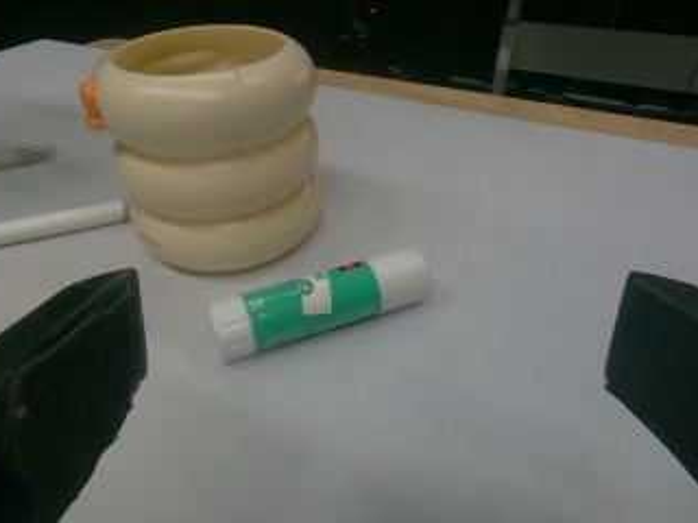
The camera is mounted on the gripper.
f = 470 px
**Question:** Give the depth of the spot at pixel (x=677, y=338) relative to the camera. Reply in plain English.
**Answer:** 0.073 metres or so.

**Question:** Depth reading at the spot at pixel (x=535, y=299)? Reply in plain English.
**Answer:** It's roughly 0.228 metres from the lens.

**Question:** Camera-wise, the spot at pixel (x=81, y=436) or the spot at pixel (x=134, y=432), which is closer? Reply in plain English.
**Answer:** That's the spot at pixel (x=81, y=436).

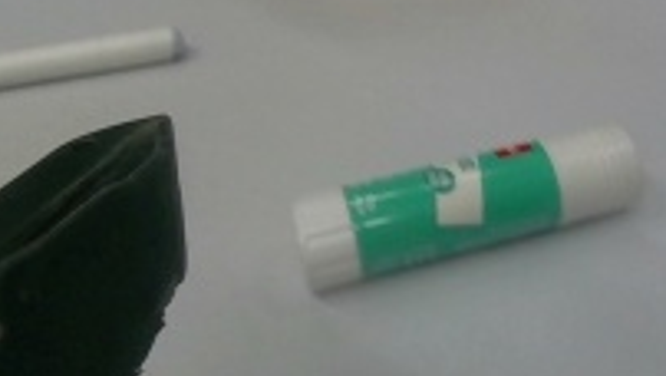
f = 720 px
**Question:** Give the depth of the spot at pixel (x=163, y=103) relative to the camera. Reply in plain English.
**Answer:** 0.271 metres or so.

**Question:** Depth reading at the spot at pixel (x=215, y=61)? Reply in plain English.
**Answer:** It's roughly 0.287 metres from the lens.

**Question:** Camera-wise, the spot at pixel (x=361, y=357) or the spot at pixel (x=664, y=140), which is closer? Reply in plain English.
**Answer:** That's the spot at pixel (x=361, y=357).

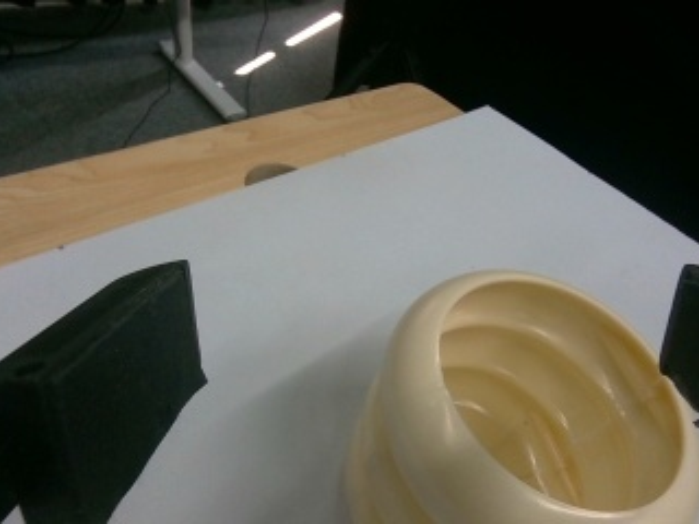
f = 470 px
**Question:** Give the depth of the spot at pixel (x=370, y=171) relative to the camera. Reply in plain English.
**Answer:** 0.366 metres or so.

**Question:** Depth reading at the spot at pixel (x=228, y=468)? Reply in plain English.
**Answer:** It's roughly 0.200 metres from the lens.

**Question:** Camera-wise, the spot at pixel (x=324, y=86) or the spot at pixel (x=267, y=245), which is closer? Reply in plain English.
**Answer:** That's the spot at pixel (x=267, y=245).

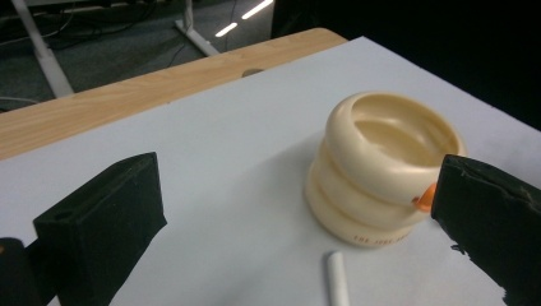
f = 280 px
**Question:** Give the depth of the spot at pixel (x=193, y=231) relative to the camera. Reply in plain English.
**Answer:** 0.226 metres or so.

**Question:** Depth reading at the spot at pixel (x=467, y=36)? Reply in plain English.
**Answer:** It's roughly 0.710 metres from the lens.

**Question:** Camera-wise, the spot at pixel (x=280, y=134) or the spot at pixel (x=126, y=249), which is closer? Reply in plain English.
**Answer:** That's the spot at pixel (x=126, y=249).

